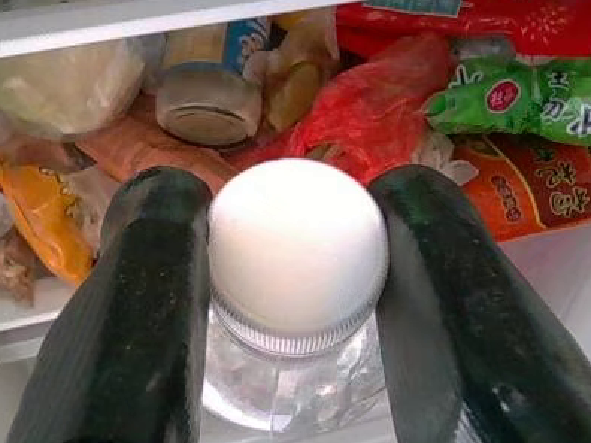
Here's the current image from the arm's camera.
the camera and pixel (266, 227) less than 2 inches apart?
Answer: no
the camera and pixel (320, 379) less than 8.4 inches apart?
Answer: yes
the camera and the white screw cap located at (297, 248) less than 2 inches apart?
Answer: no
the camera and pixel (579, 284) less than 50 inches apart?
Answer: yes
